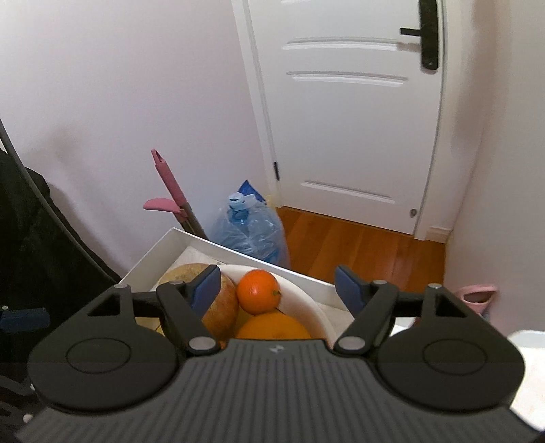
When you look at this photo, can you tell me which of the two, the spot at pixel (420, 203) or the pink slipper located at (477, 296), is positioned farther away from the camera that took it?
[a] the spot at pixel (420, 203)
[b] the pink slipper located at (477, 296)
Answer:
[a] the spot at pixel (420, 203)
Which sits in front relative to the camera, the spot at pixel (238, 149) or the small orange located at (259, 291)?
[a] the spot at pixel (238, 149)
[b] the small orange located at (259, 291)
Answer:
[b] the small orange located at (259, 291)
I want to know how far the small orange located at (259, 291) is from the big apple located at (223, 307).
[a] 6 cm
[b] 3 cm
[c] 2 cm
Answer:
[b] 3 cm
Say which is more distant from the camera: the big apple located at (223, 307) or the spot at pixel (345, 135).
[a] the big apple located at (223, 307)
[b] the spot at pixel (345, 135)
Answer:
[b] the spot at pixel (345, 135)
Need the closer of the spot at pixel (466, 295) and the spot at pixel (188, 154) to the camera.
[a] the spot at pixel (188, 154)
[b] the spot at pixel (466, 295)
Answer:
[b] the spot at pixel (466, 295)
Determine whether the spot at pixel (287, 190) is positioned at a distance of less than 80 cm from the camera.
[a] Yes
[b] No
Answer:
[b] No
